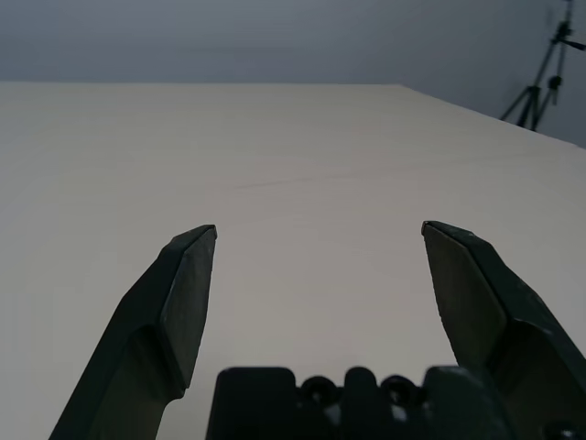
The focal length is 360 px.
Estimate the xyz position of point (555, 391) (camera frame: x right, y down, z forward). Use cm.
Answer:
(5.1, 3.3, 7.0)

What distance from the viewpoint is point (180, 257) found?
0.312 feet

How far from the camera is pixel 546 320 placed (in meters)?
0.078

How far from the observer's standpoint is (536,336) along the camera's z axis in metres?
0.076

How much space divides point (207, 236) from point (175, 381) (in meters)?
0.045

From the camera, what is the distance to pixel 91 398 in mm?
62

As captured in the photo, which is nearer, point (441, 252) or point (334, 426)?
point (334, 426)

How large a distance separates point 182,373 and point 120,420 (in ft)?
0.071

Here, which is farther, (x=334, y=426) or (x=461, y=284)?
(x=461, y=284)

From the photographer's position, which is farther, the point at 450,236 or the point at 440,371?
the point at 450,236

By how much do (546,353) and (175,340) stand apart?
0.263 feet

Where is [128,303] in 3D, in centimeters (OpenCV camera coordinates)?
(-3.7, 1.8, 8.0)

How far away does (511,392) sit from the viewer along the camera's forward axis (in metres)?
0.082

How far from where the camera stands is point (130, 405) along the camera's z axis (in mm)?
72

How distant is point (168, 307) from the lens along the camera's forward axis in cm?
8.2

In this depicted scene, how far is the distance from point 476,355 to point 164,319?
0.076 metres

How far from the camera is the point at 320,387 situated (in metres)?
0.063

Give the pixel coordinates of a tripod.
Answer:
(546, 77)
